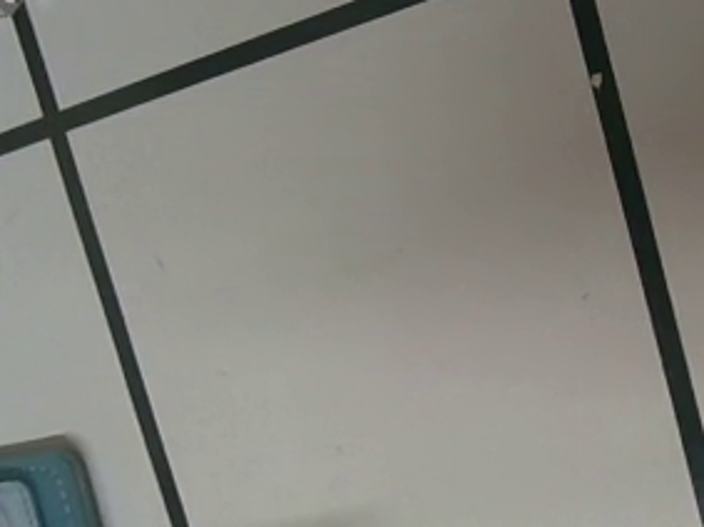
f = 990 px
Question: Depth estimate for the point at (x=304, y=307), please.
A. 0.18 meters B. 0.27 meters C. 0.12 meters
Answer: A

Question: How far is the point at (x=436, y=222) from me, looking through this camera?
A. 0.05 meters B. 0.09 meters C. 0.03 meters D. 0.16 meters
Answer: D

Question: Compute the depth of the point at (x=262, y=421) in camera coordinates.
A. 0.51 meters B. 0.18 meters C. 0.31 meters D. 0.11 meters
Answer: B

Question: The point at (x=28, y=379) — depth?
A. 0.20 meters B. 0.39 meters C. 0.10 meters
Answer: A

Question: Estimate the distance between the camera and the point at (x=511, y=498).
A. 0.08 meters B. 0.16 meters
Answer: B

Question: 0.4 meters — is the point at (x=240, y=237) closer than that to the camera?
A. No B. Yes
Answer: B

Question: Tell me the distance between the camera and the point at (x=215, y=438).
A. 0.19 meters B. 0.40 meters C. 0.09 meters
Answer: A

